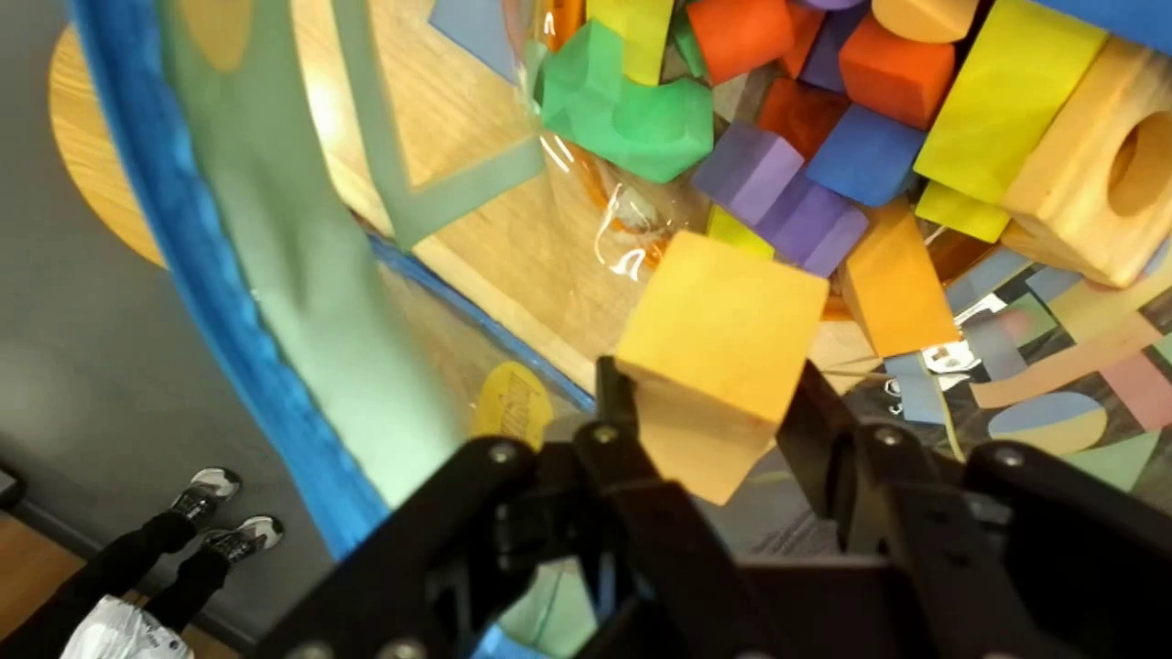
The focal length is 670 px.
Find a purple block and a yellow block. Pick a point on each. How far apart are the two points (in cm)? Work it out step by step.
Purple block: pixel (751, 169), depth ~ 29.2 cm
Yellow block: pixel (1012, 102), depth ~ 24.4 cm
Gap in the image plane ~ 8.4 cm
Depth gap = 29.2 - 24.4 = 4.8 cm
Total distance = sqrt(gap in the image plane**2 + depth gap**2) = sqrt(8.4**2 + 4.8**2) = 9.7 cm
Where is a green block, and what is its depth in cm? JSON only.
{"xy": [632, 120], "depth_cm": 31.9}
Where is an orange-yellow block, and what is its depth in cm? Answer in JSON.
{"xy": [723, 321], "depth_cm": 14.5}
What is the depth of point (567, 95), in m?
0.305
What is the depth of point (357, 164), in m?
0.396
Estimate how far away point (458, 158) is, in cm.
38.2
